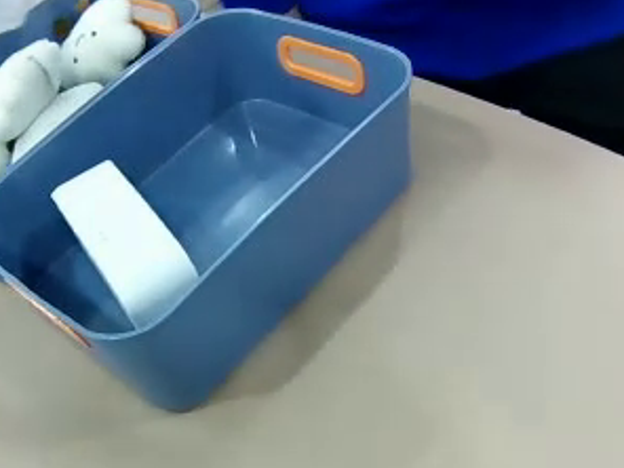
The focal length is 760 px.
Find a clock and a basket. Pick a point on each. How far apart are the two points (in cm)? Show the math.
Clock: at (127, 243), depth ≈ 45.8 cm
Basket: at (260, 260), depth ≈ 43.7 cm
Offset across the image ≈ 8.0 cm
Depth offset = 45.8 - 43.7 = 2.1 cm
Distance = √(offset across the image² + depth offset²) = √(8.0² + 2.1²) = 8.3 cm
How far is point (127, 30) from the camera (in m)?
0.654
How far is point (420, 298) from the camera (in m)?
0.477
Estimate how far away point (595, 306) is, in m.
0.435
